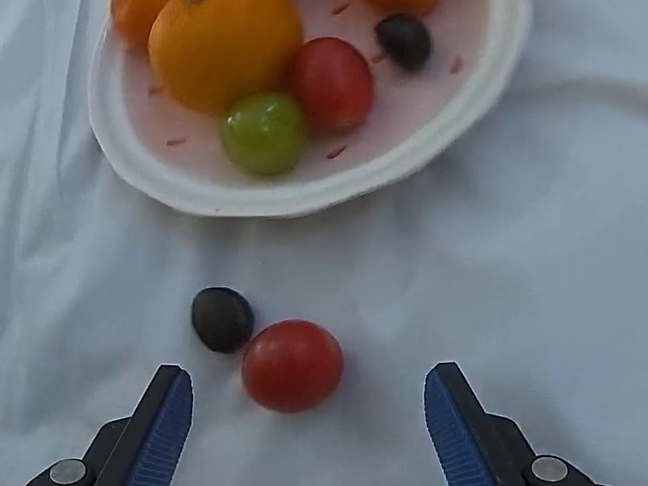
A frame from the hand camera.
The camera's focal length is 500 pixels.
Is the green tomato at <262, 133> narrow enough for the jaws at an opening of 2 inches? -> yes
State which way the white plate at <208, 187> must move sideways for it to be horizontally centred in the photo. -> right
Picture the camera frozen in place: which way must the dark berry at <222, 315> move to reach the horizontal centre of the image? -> right
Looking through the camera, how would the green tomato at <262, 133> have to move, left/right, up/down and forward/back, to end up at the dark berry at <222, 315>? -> 0.5 inches to the left, then 2.5 inches down, then 0.1 inches back
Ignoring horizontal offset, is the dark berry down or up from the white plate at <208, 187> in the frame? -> down
